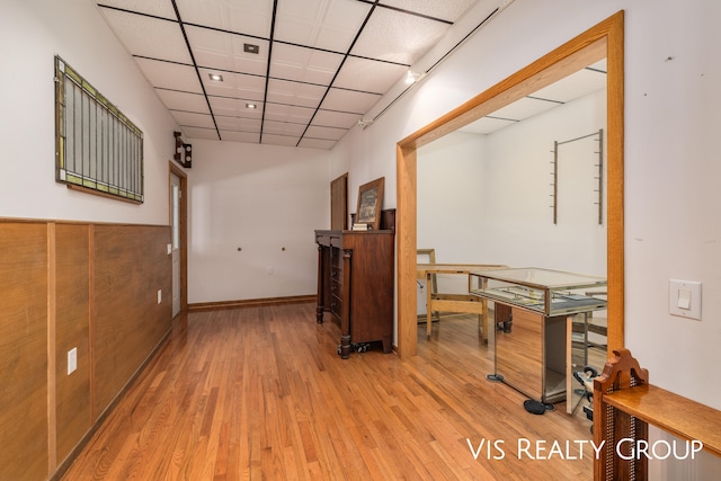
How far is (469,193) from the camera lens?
4.58m

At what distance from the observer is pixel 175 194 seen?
4523mm

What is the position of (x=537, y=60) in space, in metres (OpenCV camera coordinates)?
(0.89, -0.91, 1.62)

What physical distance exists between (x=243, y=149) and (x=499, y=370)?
4.67m

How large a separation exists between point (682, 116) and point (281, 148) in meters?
5.04

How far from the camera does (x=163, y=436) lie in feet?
6.10

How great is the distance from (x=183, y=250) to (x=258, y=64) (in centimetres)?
310

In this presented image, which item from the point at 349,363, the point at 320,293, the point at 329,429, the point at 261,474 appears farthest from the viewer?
the point at 320,293

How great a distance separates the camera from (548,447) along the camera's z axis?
1768 mm

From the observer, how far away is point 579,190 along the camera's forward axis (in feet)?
11.2

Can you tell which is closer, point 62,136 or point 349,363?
point 62,136

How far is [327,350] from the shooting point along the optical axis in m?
3.24

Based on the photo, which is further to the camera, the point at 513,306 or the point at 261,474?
the point at 513,306

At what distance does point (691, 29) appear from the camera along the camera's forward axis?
105 centimetres

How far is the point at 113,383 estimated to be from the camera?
217 centimetres

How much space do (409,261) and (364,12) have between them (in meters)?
2.00

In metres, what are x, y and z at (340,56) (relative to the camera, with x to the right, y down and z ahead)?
(-0.16, -1.51, 2.64)

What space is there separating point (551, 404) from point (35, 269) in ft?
9.88

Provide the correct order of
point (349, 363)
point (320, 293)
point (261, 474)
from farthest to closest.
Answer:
point (320, 293) > point (349, 363) > point (261, 474)

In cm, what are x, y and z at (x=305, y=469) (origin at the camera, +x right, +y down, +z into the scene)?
(-27, 114, 161)

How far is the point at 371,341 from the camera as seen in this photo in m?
3.19

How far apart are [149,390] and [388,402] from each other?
1787 mm
